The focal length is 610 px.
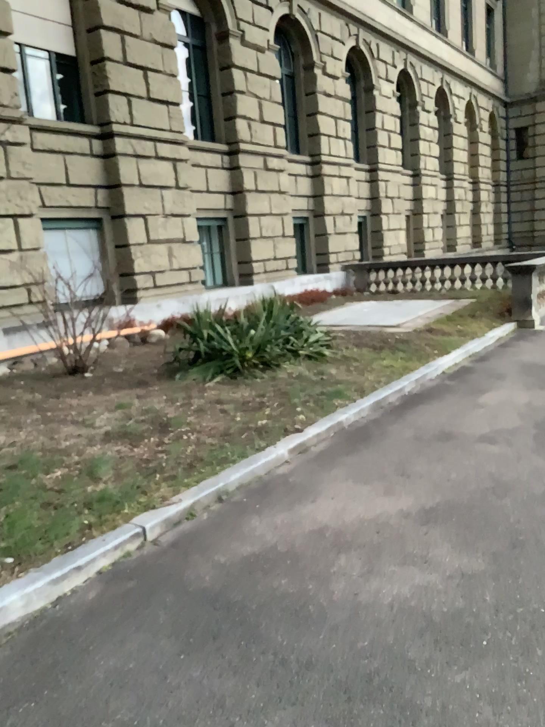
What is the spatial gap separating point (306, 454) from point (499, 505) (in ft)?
4.99

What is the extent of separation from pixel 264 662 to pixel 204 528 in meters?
1.18

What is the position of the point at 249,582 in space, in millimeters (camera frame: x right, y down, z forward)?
(-102, 1075, 2881)

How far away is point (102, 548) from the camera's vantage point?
3154 millimetres

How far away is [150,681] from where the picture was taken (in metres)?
2.26

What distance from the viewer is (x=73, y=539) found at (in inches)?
126

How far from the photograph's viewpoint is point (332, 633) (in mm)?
2473

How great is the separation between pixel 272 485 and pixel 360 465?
27.1 inches

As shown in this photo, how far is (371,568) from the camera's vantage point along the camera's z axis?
2945 millimetres

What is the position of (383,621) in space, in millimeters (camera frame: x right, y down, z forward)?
(466, 1109, 2527)

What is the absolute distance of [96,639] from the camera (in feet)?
8.29

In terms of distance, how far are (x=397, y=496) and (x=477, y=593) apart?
1065 mm

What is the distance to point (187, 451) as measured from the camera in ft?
14.5

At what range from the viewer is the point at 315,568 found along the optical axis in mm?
2975

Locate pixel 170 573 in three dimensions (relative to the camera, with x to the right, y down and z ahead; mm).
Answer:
(-498, 1076, 2994)

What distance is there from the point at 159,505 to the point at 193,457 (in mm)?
768

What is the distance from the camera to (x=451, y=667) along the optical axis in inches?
88.5
